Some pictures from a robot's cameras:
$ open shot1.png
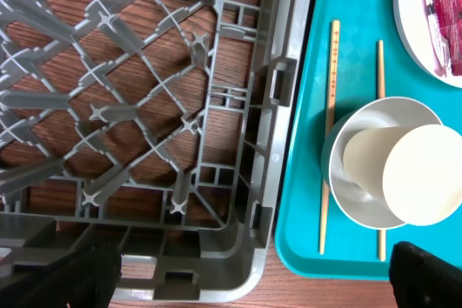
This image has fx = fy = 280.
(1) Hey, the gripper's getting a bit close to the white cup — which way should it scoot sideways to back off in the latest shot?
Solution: Left
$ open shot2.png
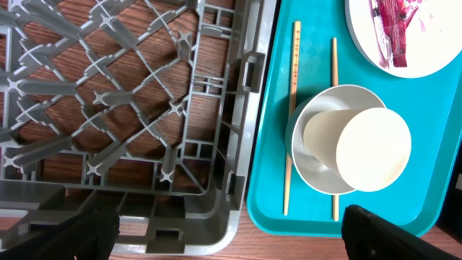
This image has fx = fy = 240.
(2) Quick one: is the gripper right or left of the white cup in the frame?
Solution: Left
